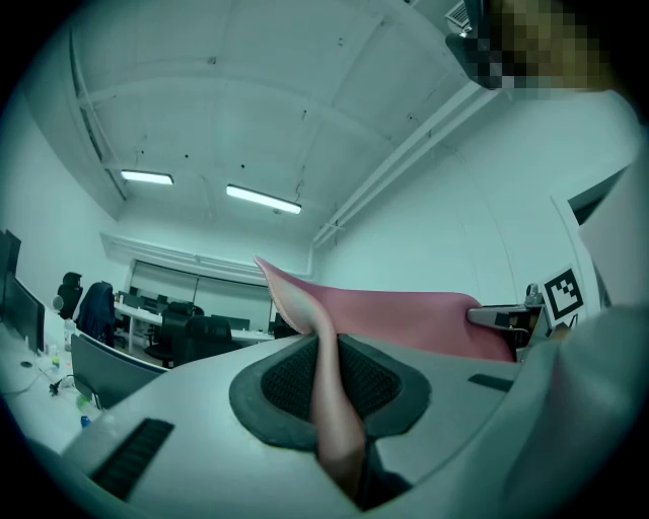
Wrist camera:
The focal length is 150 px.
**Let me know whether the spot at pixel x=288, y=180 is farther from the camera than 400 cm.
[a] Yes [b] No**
b

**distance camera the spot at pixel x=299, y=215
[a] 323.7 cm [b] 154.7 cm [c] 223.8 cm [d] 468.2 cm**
a

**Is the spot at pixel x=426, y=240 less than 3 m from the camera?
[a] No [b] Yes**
b

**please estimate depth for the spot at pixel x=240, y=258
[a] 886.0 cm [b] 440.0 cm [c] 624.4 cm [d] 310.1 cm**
d

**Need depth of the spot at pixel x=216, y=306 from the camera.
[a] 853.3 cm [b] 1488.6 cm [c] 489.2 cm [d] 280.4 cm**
d

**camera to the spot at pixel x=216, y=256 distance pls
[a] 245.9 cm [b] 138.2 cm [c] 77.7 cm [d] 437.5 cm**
a

